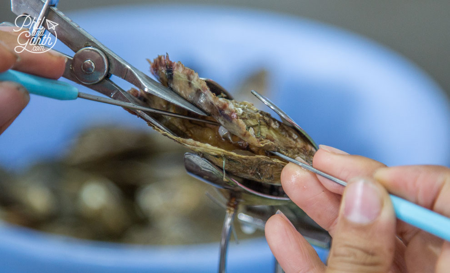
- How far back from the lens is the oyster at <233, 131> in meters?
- 0.183m
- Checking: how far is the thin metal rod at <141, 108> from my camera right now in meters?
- 0.170m
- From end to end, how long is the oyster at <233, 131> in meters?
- 0.074m
